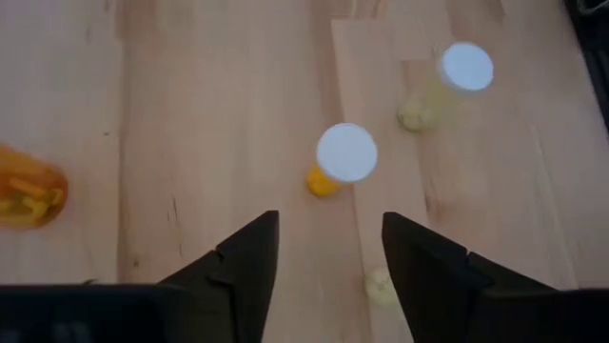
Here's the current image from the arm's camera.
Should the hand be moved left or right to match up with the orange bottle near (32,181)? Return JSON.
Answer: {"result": "left"}
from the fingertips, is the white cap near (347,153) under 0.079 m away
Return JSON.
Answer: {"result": true}
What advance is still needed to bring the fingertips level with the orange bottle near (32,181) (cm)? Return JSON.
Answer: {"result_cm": 5.7}
